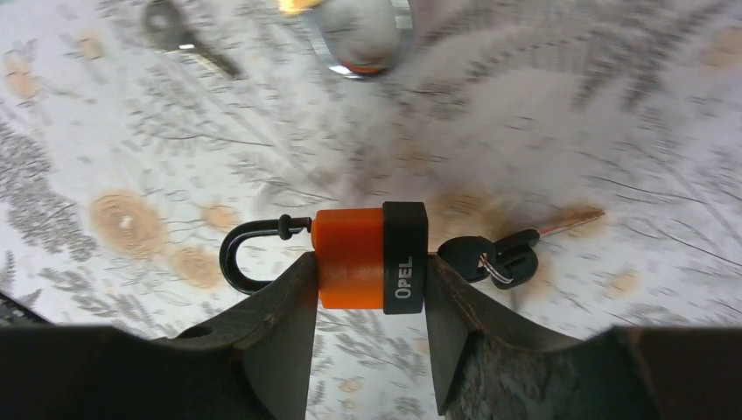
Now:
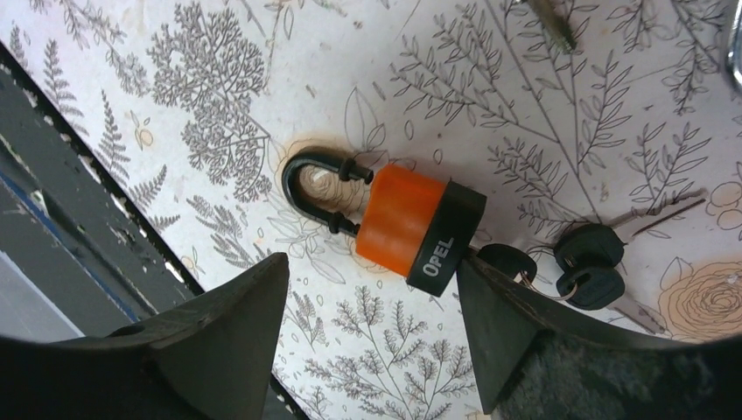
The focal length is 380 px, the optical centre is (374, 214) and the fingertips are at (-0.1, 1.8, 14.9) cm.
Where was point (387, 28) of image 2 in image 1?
[111, 98]
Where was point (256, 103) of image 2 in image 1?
[52, 180]
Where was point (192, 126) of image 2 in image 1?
[13, 213]
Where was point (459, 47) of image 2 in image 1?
[166, 97]
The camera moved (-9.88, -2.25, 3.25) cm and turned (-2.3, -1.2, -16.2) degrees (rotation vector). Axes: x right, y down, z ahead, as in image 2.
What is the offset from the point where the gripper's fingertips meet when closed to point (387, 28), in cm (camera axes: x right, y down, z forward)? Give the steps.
Same point in image 1: (111, 98)
Lens distortion: small
With the camera's turn undone = (111, 98) rotated by (2.3, 1.2, 16.2) degrees = (163, 15)
Parallax in x = 163 - 387 = -224 px
Pixels from centre = 163 - 374 = -211 px
Depth = (focal length * move right - pixels from centre * move ahead) / parallax = (380 * (-9.88) - (-211) * 3.25) / (-224) = (-3754.4 - (-685.75)) / (-224) = -3068.65 / (-224) = 13.7 cm
Right of the camera = (x - centre x) * depth / focal length = (387 - 374) * 13.7 / 380 = 0.5 cm
Down from the camera = (y - centre y) * depth / focal length = (28 - 214) * 13.7 / 380 = -6.7 cm
Offset = (right, down, depth) - fingertips = (0.5, -6.7, 13.7) - (-0.1, 1.8, 14.9) = (0.6, -8.5, -1.2) cm
Is that point where the fingertips would close? no
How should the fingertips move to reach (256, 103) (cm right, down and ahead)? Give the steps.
Same point in image 1: (52, 180)
Lens distortion: small
With the camera's turn undone = (52, 180) rotated by (2.3, 1.2, 16.2) degrees = (87, 79)
Parallax in x = 87 - 256 = -169 px
Pixels from centre = 87 - 374 = -287 px
Depth = (focal length * move right - pixels from centre * move ahead) / parallax = (380 * (-9.88) - (-287) * 3.25) / (-169) = (-3754.4 - (-932.75)) / (-169) = -2821.65 / (-169) = 16.7 cm
Right of the camera = (x - centre x) * depth / focal length = (256 - 374) * 16.7 / 380 = -5.2 cm
Down from the camera = (y - centre y) * depth / focal length = (103 - 214) * 16.7 / 380 = -4.9 cm
Offset = (right, down, depth) - fingertips = (-5.2, -4.9, 16.7) - (-0.1, 1.8, 14.9) = (-5.1, -6.7, 1.8) cm
Is that point where the fingertips would close? no
